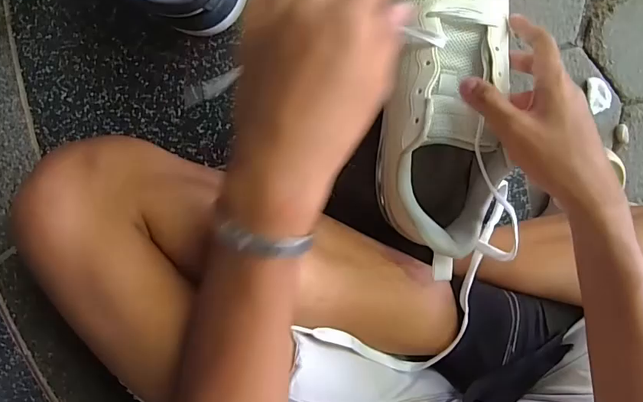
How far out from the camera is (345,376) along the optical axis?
358 mm

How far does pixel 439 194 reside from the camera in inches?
16.18

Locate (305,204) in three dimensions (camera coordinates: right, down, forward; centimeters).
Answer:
(-0.9, 0.2, 24.6)

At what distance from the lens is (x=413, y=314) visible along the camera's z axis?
36.9cm

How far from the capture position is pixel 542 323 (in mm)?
401

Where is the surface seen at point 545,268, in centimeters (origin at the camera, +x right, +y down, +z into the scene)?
(21.1, 6.5, 40.9)

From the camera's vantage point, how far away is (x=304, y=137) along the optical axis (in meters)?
0.23

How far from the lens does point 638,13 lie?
1.783 feet

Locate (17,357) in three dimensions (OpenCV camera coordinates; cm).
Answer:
(-27.6, 13.4, 33.8)

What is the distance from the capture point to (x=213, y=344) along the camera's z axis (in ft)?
0.86

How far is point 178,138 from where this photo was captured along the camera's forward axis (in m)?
0.45

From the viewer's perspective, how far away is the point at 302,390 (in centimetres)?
33.3
